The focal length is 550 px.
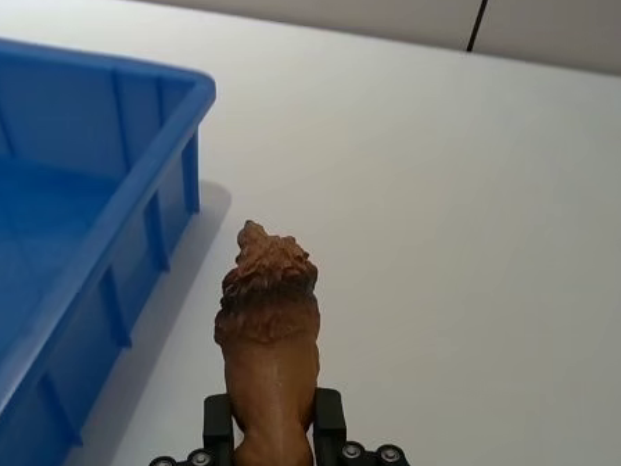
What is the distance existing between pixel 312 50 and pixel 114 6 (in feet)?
0.62

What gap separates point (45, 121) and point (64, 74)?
0.04 metres

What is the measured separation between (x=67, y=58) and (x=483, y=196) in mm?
242

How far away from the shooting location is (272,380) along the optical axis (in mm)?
156

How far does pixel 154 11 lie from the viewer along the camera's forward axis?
0.49 m

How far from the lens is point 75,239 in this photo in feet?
0.89

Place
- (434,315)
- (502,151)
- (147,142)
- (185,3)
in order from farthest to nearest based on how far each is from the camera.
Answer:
(185,3) → (502,151) → (147,142) → (434,315)

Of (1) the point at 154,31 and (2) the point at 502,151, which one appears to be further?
(1) the point at 154,31

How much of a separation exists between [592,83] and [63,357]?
434 mm

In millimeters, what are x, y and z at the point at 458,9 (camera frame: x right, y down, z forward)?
(120, -183, 474)

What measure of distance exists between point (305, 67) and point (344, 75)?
0.102 feet

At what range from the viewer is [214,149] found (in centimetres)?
34.7

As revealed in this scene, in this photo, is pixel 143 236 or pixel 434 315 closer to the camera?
pixel 143 236

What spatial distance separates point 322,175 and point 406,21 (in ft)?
0.73

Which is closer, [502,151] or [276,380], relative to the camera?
[276,380]

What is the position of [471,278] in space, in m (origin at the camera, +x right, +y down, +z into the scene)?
(0.082, 0.023, 0.286)

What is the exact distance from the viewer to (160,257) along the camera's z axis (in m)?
0.25

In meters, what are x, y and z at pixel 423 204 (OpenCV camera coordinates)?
(0.065, -0.016, 0.326)

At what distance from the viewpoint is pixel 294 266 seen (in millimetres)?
162

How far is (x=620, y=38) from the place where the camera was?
1.532 feet

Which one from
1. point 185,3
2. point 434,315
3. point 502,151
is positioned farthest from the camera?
point 185,3

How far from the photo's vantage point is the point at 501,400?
23.4 centimetres

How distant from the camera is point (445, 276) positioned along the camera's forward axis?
11.22 inches
